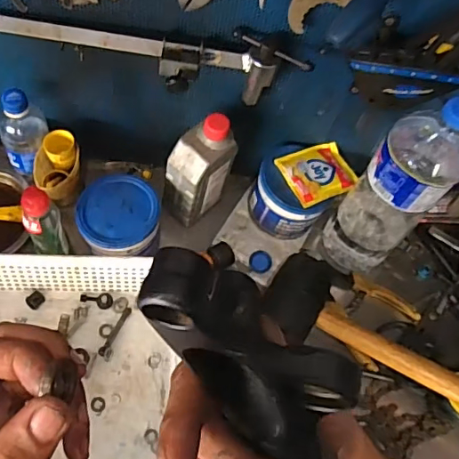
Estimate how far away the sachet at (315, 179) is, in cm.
67.3
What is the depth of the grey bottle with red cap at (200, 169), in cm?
65.3
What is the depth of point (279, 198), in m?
0.66
